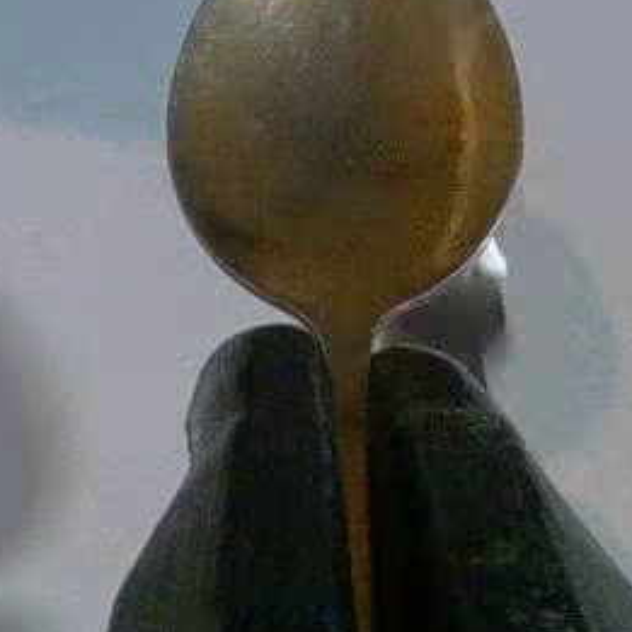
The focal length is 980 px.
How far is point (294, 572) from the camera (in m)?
0.063
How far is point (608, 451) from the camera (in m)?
0.146
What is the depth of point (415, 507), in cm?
7.0
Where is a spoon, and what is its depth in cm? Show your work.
Position in the image: (345, 93)
Edge pixels: (169, 154), (460, 266)
Size in pixels = √((460 − 169)² + (266 − 154)²) = 312 px
True size ≈ 3.7 cm
Distance from the camera = focal length × true size ÷ size in pixels = 980 × 3.7 ÷ 312 = 11.6 cm
